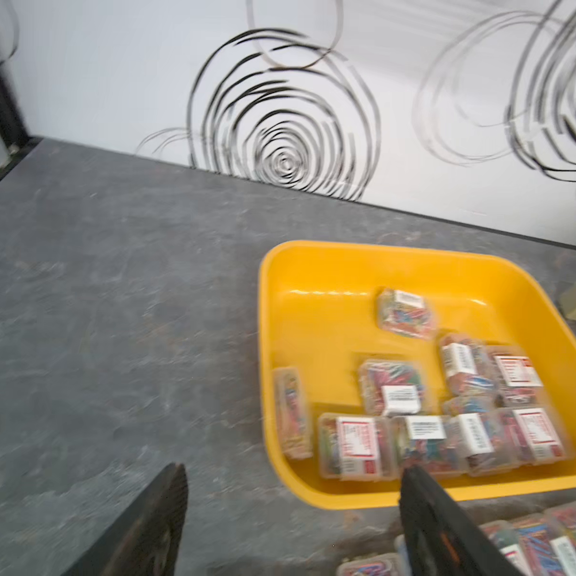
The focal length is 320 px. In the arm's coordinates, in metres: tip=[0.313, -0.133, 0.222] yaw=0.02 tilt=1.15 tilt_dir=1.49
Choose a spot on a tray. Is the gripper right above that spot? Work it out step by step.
Tray: pixel (321, 281)
Spot straight below the gripper: (238, 532)
Gap right in the picture ≈ 0.076 m
Gap up in the picture ≈ 0.239 m
Picture right, in the arm's axes = (cos(yaw), sin(yaw)) = (cos(0.02), sin(0.02)) = (1.000, 0.020)
Picture up, in the arm's axes = (-sin(yaw), cos(yaw)) = (-0.020, 1.000)
Move = gap right * picture right + gap up * picture up = 0.076 * (1.000, 0.020) + 0.239 * (-0.020, 1.000) = (0.071, 0.241) m
Target = tip + move = (0.313, -0.133) + (0.071, 0.241) = (0.384, 0.108) m
Length of the move = sqrt(0.071^2 + 0.241^2) = 0.251 m
Lined up (within 0.02 m)? 0.251 >= 0.02, so no
